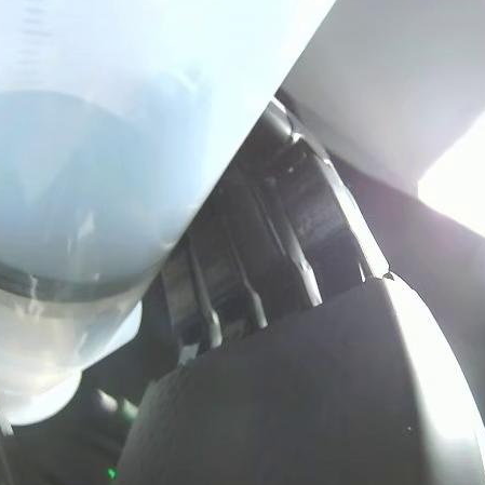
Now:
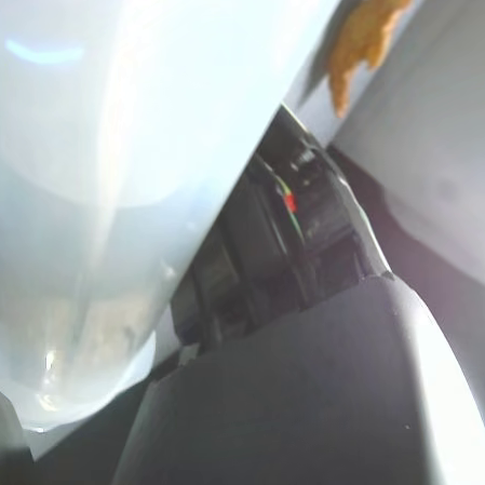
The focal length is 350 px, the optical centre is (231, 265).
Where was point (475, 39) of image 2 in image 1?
out of view
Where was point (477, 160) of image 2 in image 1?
[361, 53]
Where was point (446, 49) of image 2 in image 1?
out of view
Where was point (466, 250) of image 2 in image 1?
[356, 146]
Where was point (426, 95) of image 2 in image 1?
out of view
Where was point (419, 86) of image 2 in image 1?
out of view
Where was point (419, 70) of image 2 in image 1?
out of view
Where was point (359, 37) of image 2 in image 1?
out of view
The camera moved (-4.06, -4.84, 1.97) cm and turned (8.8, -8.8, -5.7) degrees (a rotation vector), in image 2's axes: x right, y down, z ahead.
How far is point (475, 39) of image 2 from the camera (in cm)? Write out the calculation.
Match in image 1: out of view, so can't triangulate
Depth by eye ≈ 34.3 cm
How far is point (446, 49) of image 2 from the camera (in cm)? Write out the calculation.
Match in image 1: out of view, so can't triangulate
Depth by eye ≈ 35.9 cm
